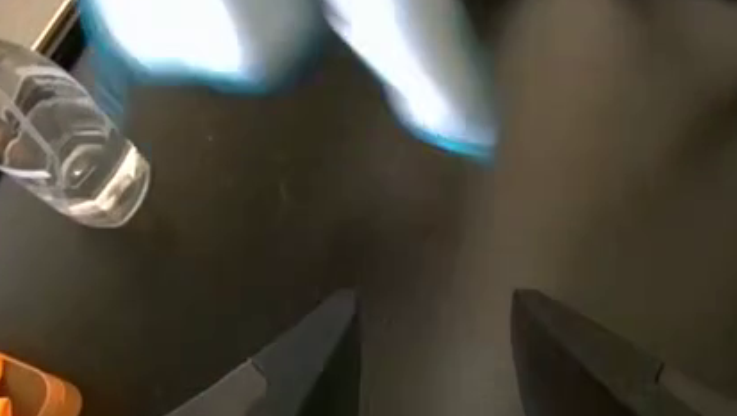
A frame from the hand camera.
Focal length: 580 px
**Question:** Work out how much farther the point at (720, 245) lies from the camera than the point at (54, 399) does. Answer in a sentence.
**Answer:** From the viewpoint, the point at (720, 245) is farther than the point at (54, 399) by approximately 8.1 cm.

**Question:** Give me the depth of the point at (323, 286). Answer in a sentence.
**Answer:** Along the camera's viewing axis, the point at (323, 286) is 49.6 cm out.

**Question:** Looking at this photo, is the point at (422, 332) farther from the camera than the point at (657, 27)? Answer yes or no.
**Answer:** no

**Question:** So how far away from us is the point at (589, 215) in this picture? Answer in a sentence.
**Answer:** The scene depth at the point at (589, 215) is 51.2 cm.

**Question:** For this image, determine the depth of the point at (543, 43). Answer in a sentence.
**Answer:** From the lens, the point at (543, 43) is about 58.3 cm away.

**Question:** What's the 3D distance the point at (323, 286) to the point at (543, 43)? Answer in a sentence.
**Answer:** The direct distance between the point at (323, 286) and the point at (543, 43) works out to 33.0 cm.

